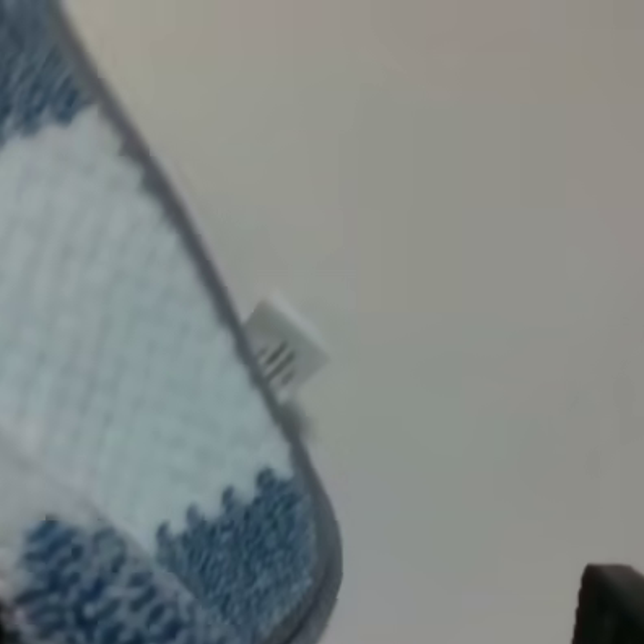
Query: Measured from the camera's view, what's the offset of the thin grey hem at 205,277 from the small white label at 282,350 in left/right, up/down and forward/back? [meters] Count right and up and forward as positive.
Result: [-0.017, 0.016, -0.003]
Query: I need to know whether the small white label is narrow enough for fingers that open to 0.03 m. Is it? Reply YES or NO.
Result: YES.
